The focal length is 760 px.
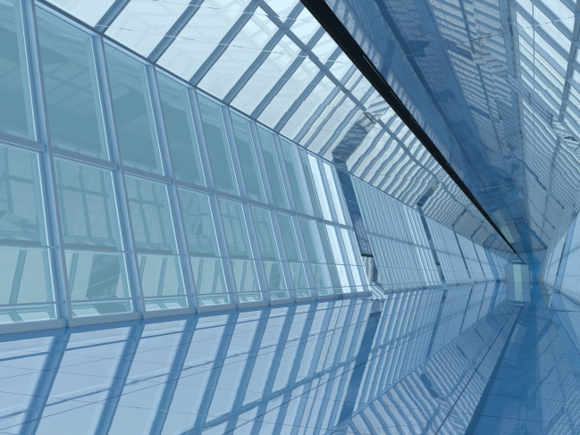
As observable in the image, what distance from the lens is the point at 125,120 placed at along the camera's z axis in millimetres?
39398

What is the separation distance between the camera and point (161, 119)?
14.3 m

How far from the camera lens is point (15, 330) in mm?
9022

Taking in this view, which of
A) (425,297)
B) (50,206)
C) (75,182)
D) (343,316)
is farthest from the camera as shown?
(75,182)

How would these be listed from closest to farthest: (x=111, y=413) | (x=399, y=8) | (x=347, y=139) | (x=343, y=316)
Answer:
1. (x=111, y=413)
2. (x=399, y=8)
3. (x=343, y=316)
4. (x=347, y=139)

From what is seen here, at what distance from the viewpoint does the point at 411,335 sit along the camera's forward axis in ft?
37.1

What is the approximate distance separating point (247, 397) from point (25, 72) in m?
42.2

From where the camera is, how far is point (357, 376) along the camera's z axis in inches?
269

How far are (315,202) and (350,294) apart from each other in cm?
1824

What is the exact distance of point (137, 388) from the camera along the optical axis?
5.67 m

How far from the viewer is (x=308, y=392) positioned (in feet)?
19.3

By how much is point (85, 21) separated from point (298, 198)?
28.4 m

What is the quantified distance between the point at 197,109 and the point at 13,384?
36.9 feet

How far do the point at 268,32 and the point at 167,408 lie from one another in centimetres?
587

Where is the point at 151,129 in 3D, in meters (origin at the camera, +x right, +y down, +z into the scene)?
(-7.02, -4.39, 38.43)

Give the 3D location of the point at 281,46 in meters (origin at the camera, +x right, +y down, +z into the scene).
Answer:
(-0.10, -2.34, 10.33)

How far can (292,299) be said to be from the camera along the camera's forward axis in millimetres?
19411

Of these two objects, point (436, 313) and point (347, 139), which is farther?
point (347, 139)

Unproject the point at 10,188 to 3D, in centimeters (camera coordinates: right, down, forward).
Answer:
(-1533, -154, 4211)

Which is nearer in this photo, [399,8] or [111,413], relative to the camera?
[111,413]

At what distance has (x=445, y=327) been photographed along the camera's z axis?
43.6 feet

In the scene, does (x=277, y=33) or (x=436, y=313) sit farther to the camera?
(x=436, y=313)

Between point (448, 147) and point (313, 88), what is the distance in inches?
230
